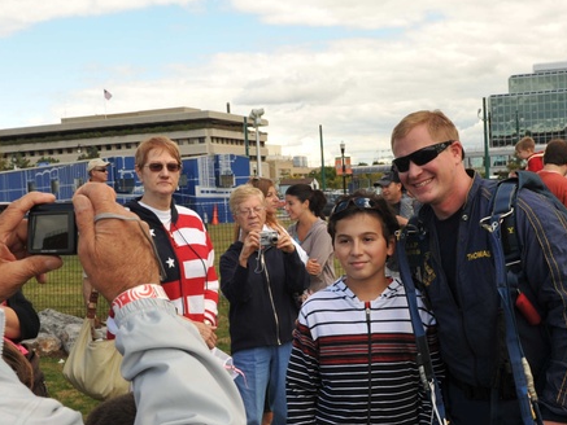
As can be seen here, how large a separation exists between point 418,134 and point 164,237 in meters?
1.99

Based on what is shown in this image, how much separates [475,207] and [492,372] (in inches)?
25.1

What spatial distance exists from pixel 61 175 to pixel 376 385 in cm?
5909

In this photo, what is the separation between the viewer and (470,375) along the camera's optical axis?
329cm

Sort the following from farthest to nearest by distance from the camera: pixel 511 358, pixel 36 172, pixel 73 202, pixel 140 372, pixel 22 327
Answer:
pixel 36 172 → pixel 22 327 → pixel 511 358 → pixel 73 202 → pixel 140 372

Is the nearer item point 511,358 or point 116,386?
point 116,386

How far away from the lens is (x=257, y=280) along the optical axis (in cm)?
594

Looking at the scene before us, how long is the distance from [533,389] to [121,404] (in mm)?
1723

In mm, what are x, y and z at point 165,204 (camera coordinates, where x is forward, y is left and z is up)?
(5331, 721, 49)

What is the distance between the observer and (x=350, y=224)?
3583 mm

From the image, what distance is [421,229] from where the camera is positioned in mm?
3538

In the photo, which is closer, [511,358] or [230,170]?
[511,358]

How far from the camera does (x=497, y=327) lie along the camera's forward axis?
319 cm

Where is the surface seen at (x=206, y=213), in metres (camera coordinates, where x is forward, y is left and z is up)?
(41.55, 3.65, -0.05)

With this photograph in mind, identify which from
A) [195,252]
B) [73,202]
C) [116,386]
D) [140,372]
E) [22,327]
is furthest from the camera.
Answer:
[195,252]

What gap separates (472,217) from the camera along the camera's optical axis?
132 inches

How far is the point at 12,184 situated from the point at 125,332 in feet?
212

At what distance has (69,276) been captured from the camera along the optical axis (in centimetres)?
1754

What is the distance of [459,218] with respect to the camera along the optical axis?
344 cm

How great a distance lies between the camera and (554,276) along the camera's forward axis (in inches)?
124

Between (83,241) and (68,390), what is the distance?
327 inches

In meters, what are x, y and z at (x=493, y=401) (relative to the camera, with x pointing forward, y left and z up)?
(3.19, -0.79, -0.71)

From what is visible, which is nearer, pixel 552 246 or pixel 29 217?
pixel 29 217
